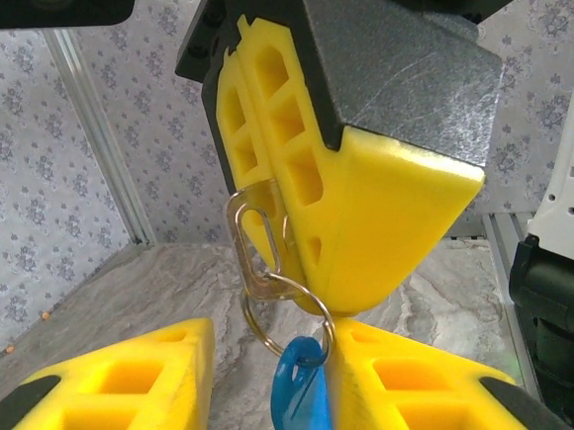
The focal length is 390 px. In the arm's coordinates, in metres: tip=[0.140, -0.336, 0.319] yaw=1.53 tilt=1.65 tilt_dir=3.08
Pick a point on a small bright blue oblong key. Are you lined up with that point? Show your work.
Small bright blue oblong key: pixel (299, 388)
Spot straight below the gripper: (267, 339)
Offset right in the image ~ 0.005 m
Offset up in the image ~ -0.011 m
Image right, in the arm's axes = (cos(yaw), sin(yaw)) = (cos(1.53), sin(1.53)) = (0.041, 0.999)
Image up, in the arm's axes = (-sin(yaw), cos(yaw)) = (-0.999, 0.041)
Move = offset right * image right + offset up * image up = 0.005 * (0.041, 0.999) + (-0.011) * (-0.999, 0.041) = (0.011, 0.005) m
New position = tip + move = (0.140, -0.336) + (0.011, 0.005) = (0.151, -0.331) m
Distance to move = sqrt(0.011**2 + 0.005**2) = 0.012 m
Lined up (within 0.02 m)? 0.012 < 0.02, so yes
